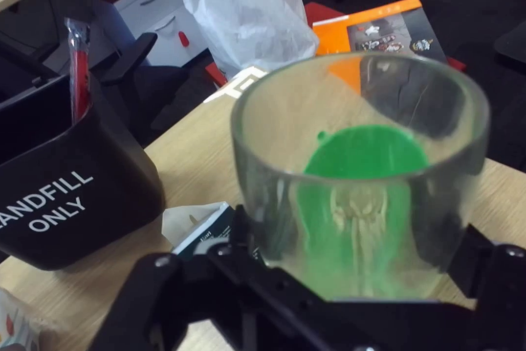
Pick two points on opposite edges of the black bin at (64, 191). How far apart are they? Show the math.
Physical size ≈ 19.2 cm
Opposite edges: (9, 101), (88, 253)
Size in pixels = √((88 − 9)² + (253 − 101)²) = 171 px
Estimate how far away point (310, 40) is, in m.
0.759
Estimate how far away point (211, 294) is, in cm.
11.3
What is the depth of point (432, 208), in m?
0.109
